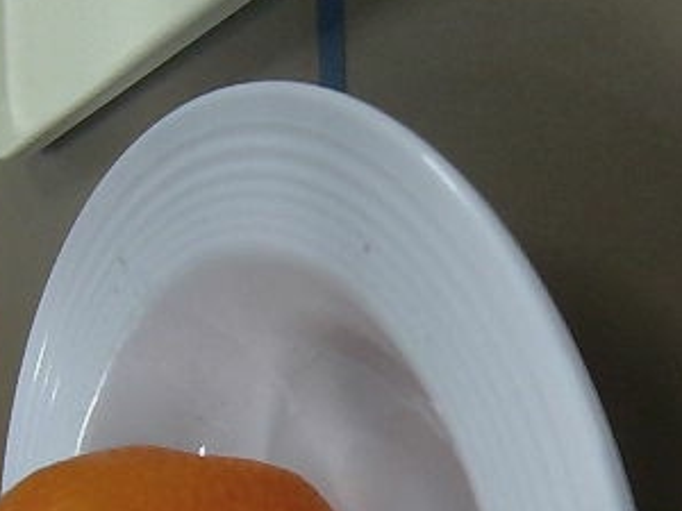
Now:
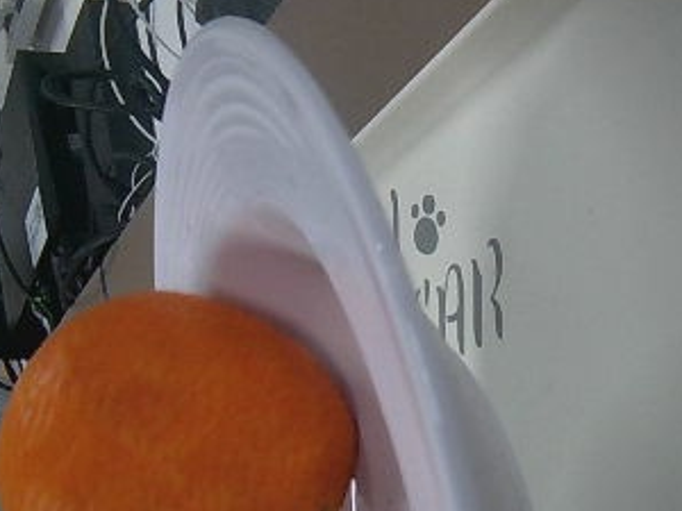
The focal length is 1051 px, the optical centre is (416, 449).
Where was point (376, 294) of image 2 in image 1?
moved
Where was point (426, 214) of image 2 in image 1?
out of view
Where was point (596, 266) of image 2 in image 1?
out of view
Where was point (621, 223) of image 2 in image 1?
out of view
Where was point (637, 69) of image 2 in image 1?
out of view
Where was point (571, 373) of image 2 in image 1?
out of view
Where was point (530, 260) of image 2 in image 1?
out of view
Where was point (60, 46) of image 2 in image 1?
out of view
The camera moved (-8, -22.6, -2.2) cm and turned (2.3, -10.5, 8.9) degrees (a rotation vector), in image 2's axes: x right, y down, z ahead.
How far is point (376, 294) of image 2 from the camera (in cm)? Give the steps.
In image 1: it moved, so can't triangulate
Depth ~ 13.3 cm
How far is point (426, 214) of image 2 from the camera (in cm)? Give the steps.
In image 1: out of view, so can't triangulate
Depth ~ 34.5 cm
